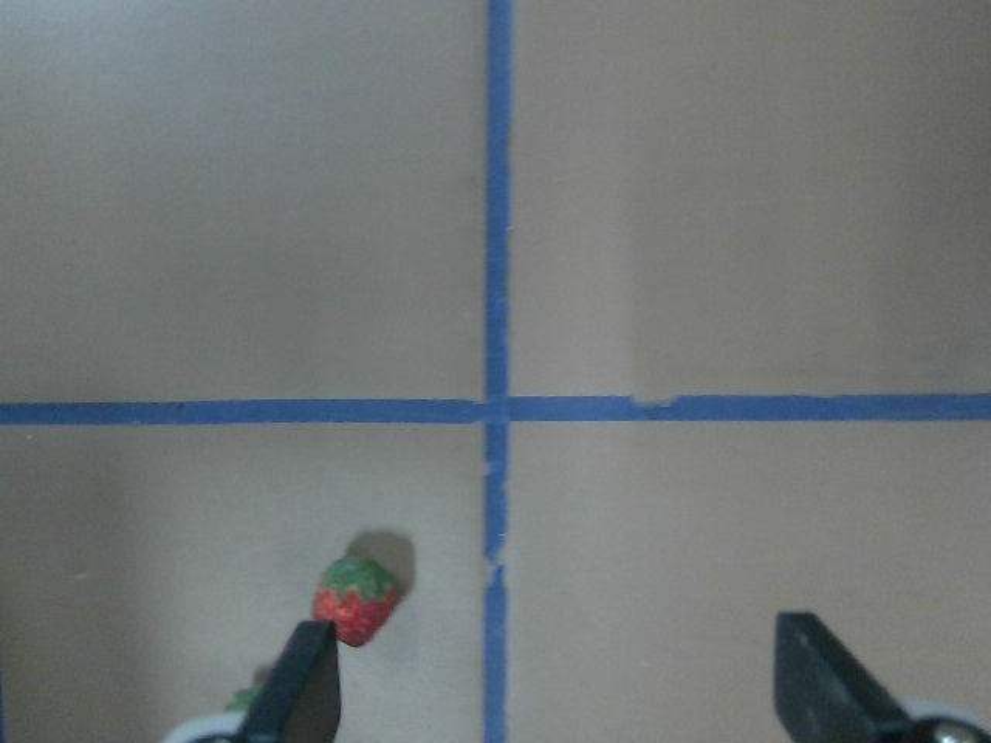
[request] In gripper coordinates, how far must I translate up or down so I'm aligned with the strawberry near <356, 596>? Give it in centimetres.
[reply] 4 centimetres down.
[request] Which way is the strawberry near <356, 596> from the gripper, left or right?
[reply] Left.
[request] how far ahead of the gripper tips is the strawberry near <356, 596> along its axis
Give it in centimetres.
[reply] 11 centimetres.
